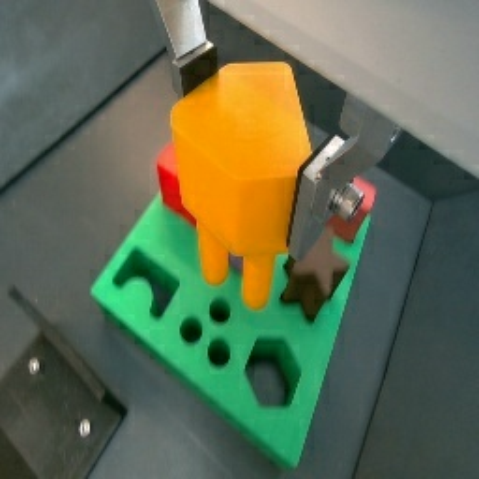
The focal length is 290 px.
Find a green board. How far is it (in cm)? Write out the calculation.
Location: (203, 333)
Opposite edges: (100, 275), (331, 344)
Apparent span = √((331 − 100)² + (344 − 275)²) = 241 px
True span ≈ 23.9 cm
Distance from the camera = focal length × true span ÷ apparent span = 290 × 23.9 ÷ 241 = 28.8 cm
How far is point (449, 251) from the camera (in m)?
0.359
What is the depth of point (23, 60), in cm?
40.5
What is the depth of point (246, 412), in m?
0.256
